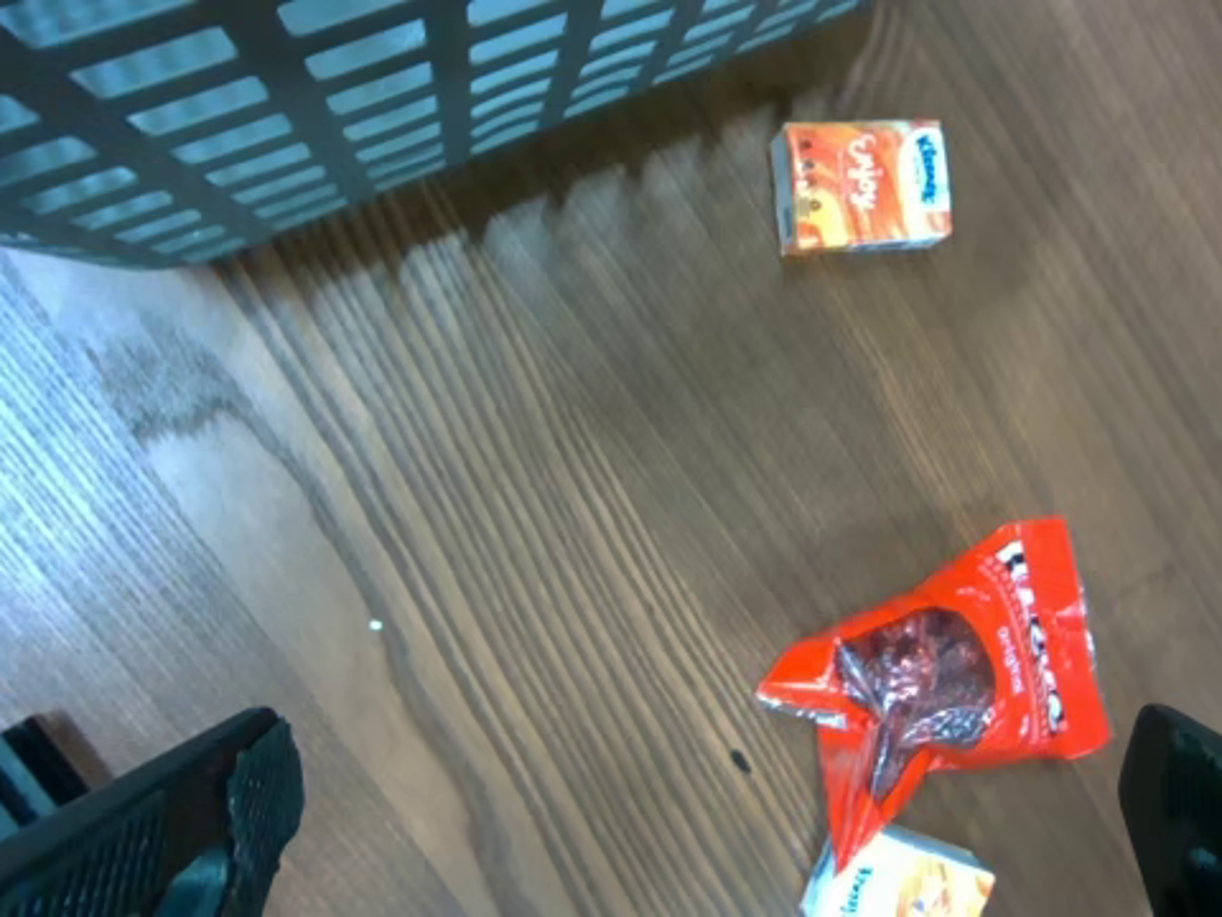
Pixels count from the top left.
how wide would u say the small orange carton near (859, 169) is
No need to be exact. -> ~0.05 m.
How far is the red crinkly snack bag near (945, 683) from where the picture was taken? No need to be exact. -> ~0.34 m.
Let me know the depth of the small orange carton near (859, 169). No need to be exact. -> ~0.35 m.
